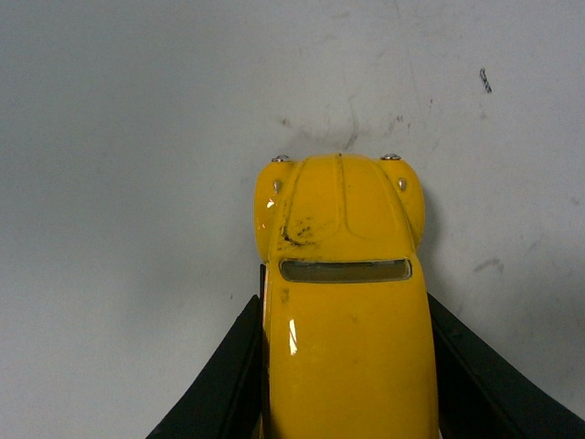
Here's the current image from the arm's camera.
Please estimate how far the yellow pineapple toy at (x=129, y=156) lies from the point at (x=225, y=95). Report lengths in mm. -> I can't answer that: there isn't a yellow pineapple toy in the photo.
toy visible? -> Yes.
